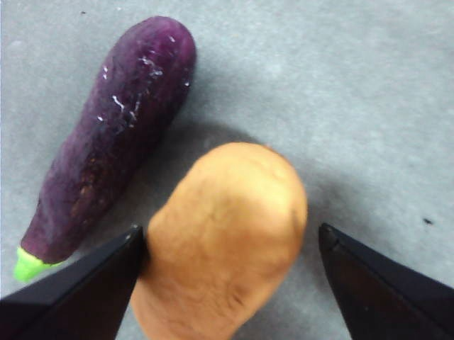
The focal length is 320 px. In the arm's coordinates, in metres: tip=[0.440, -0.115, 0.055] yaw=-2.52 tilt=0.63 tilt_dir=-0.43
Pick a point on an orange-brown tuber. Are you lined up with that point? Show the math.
Orange-brown tuber: pixel (223, 234)
Going straight down, the gripper lands at: (232, 235)
Offset right in the image ≈ 0.004 m
Offset up in the image ≈ 0.001 m
Image right, in the arm's axes = (cos(yaw), sin(yaw)) = (cos(-2.52), sin(-2.52)) = (-0.813, -0.582)
Image up, in the arm's axes = (-sin(yaw), cos(yaw)) = (0.582, -0.813)
Move = offset right × image right + offset up × image up = 0.004 × (-0.813, -0.582) + 0.001 × (0.582, -0.813) = (-0.003, -0.003) m
Target = tip + move = (0.440, -0.115) + (-0.003, -0.003) = (0.437, -0.118) m
Length of the move = √((-0.003)² + (-0.003)²) = 0.004 m
Lined up (within 0.02 m)? 0.004 < 0.02, so yes
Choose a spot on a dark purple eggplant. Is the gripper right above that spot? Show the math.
Dark purple eggplant: pixel (114, 135)
Going straight down, the gripper lands at: (232, 235)
Offset right in the image ≈ -0.064 m
Offset up in the image ≈ 0.050 m
Image right, in the arm's axes = (cos(yaw), sin(yaw)) = (cos(-2.52), sin(-2.52)) = (-0.813, -0.582)
Image up, in the arm's axes = (-sin(yaw), cos(yaw)) = (0.582, -0.813)
Move = offset right × image right + offset up × image up = -0.064 × (-0.813, -0.582) + 0.050 × (0.582, -0.813) = (0.081, -0.003) m
Target = tip + move = (0.440, -0.115) + (0.081, -0.003) = (0.521, -0.118) m
Length of the move = √(0.081² + (-0.003)²) = 0.081 m
Lined up (within 0.02 m)? 0.081 ≥ 0.02, so no
